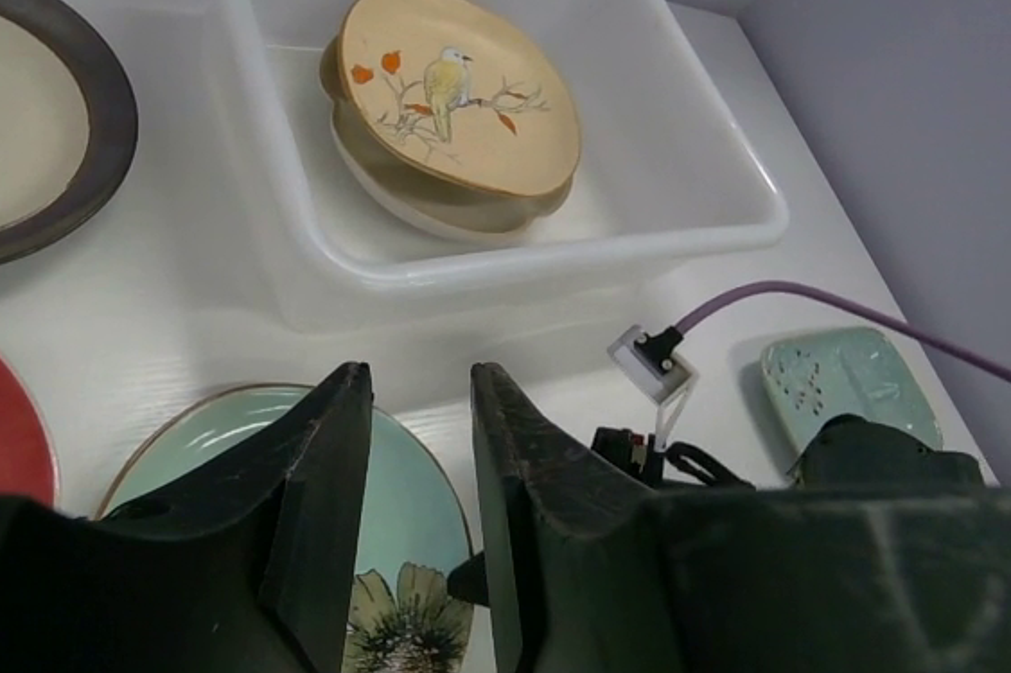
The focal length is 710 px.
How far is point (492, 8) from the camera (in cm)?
59.7
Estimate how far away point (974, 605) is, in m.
0.03
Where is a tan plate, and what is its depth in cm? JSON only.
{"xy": [462, 97], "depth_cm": 52.1}
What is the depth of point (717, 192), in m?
0.55
